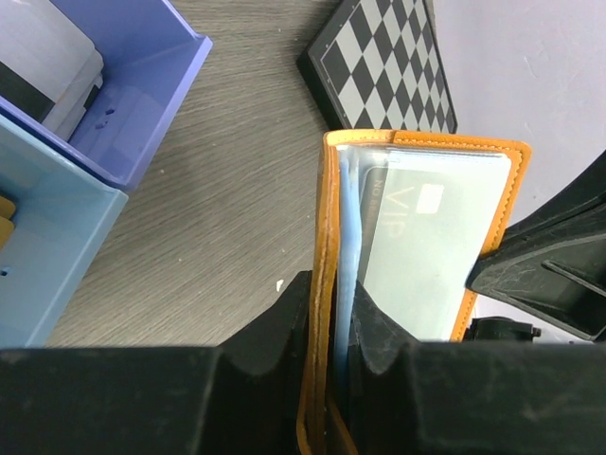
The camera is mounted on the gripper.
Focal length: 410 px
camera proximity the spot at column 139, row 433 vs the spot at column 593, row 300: the spot at column 139, row 433
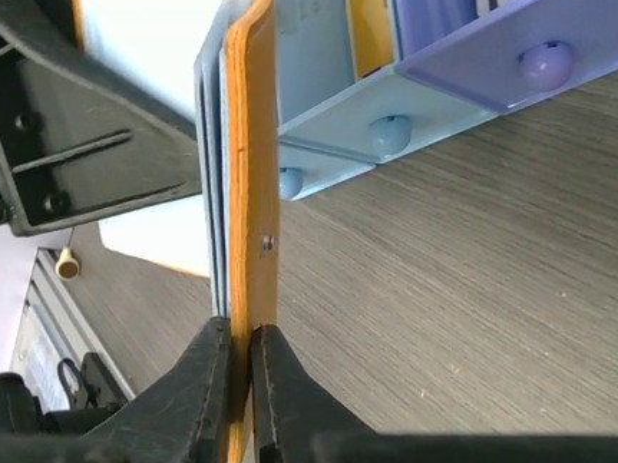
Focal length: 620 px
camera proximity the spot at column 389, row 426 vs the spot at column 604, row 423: the spot at column 604, row 423
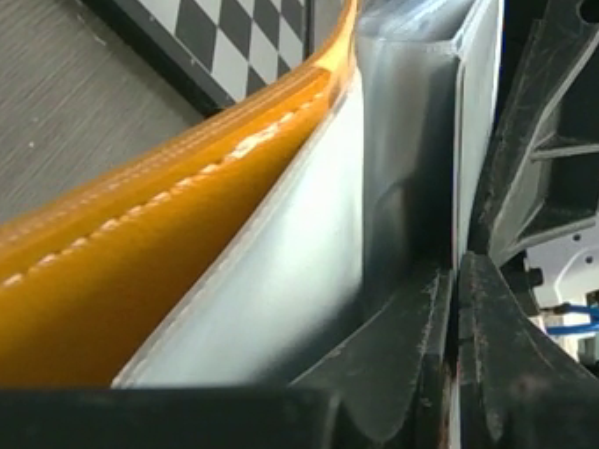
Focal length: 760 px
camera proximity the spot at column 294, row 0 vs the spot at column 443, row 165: the spot at column 443, row 165
